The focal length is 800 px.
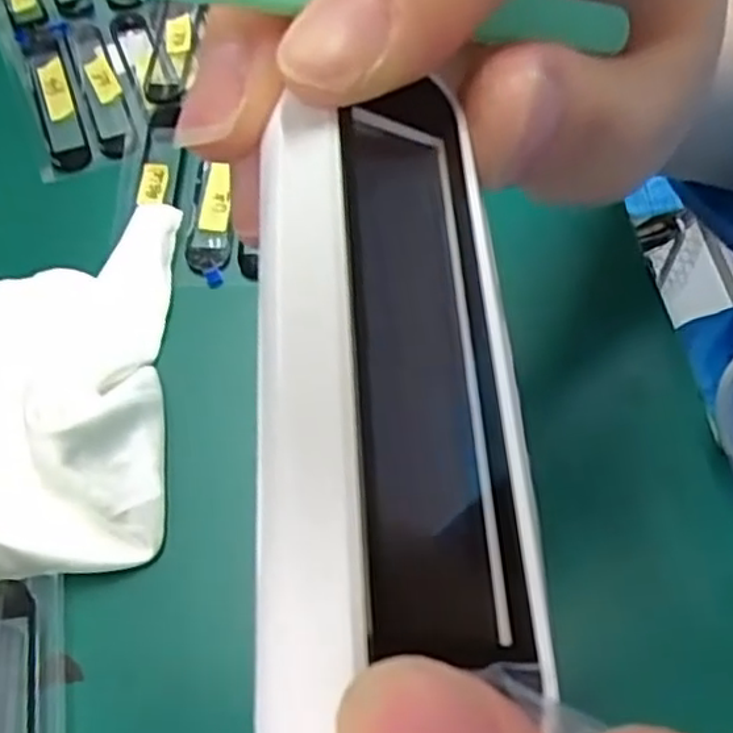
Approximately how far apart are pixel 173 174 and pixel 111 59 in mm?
76

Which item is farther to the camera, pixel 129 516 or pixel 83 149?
pixel 83 149

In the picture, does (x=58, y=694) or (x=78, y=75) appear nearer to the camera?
(x=58, y=694)

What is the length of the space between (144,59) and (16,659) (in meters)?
0.244

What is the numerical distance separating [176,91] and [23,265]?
0.096 m

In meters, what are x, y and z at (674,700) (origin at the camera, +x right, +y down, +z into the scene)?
(0.093, 0.101, 0.235)

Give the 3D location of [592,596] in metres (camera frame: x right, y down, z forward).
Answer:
(0.072, 0.074, 0.251)

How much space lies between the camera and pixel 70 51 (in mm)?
342

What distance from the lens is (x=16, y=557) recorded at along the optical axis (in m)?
0.206

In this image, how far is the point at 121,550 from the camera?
21.8cm

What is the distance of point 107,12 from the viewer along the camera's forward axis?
1.161ft

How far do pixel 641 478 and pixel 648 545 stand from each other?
2.1cm

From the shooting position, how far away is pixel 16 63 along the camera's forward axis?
1.108 feet

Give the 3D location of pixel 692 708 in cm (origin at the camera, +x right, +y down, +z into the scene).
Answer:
(9.7, 10.2, 23.2)

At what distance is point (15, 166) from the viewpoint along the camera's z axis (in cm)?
30.9

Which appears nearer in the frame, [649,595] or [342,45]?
[342,45]

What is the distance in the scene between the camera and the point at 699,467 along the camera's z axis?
0.824 feet

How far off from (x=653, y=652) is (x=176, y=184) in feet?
0.750

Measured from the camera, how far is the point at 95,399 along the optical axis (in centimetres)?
23.6

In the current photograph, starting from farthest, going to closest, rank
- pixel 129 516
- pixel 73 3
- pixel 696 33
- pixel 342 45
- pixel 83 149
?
1. pixel 73 3
2. pixel 83 149
3. pixel 129 516
4. pixel 696 33
5. pixel 342 45

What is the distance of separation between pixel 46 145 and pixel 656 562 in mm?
266

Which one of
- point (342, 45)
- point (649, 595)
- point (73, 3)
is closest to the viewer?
point (342, 45)

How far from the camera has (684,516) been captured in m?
0.250
